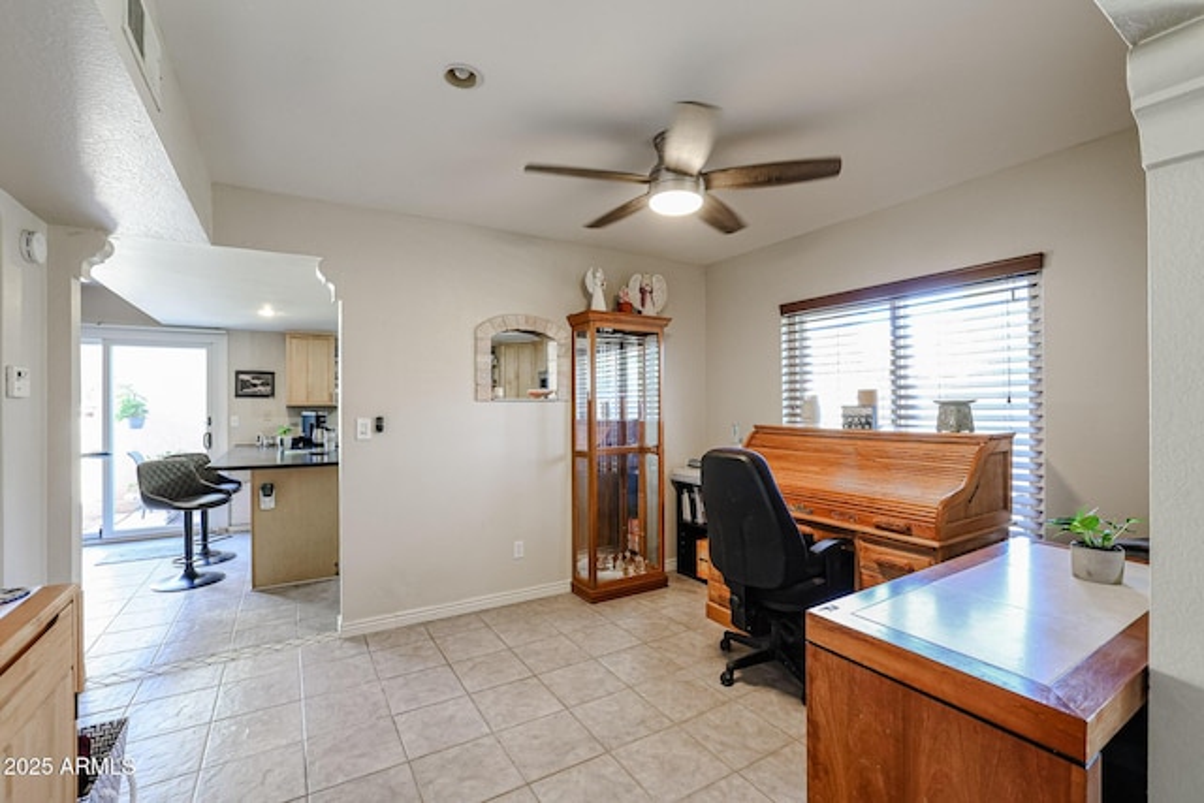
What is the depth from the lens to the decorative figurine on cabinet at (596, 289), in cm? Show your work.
Edge pixels: (592, 267), (597, 311)
True size across the line of sight ~ 30.8 cm
Size in the image = sqrt((597 - 592)**2 + (311 - 267)**2) = 44 px
Focal length ~ 540 px
Distance from the camera = focal length * true size / size in the image = 540 * 30.8 / 44 = 378.0 cm
